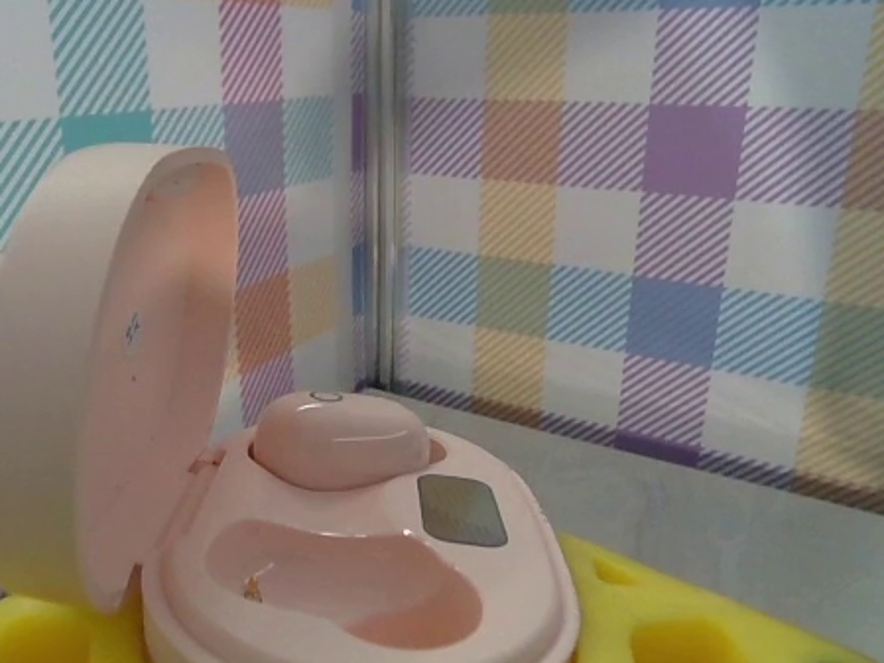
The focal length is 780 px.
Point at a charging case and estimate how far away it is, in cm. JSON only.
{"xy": [390, 620], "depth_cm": 6.5}
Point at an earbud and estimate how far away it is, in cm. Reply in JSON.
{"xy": [319, 441], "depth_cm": 8.5}
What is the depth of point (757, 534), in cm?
64.0
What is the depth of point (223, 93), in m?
0.694
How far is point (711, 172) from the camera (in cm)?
74.9
